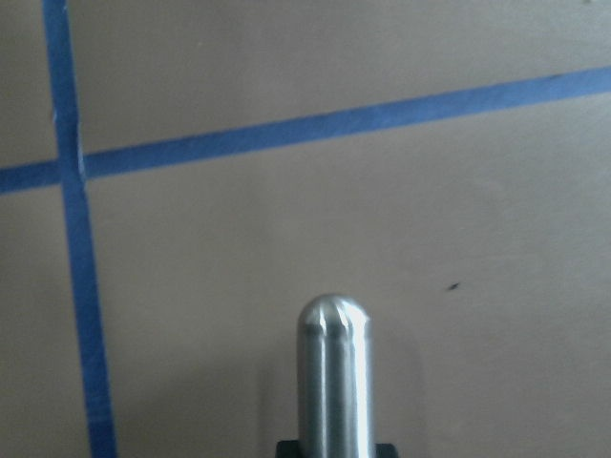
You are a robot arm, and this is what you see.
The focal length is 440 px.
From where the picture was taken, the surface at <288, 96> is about 6.8 inches away.
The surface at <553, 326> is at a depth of 6.5 inches.
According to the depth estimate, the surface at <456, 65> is 6.8 inches from the camera.
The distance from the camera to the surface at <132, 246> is 6.6 inches.
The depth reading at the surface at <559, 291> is 6.5 inches.
